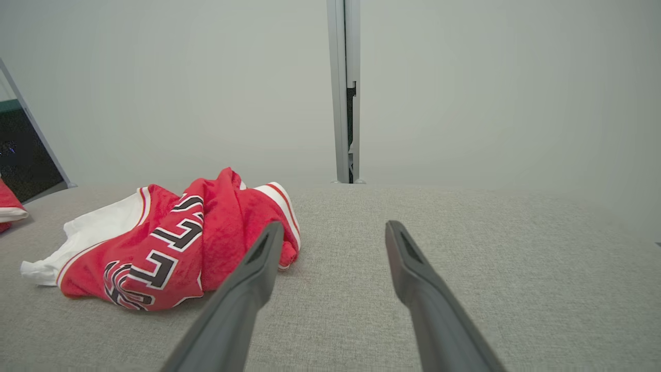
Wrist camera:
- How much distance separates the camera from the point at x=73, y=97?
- It's roughly 68.4 centimeters from the lens.
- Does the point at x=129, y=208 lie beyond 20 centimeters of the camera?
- yes
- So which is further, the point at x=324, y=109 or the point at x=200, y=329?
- The point at x=324, y=109 is more distant.
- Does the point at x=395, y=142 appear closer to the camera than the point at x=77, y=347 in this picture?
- no
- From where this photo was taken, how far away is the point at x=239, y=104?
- 65.4 centimeters from the camera.
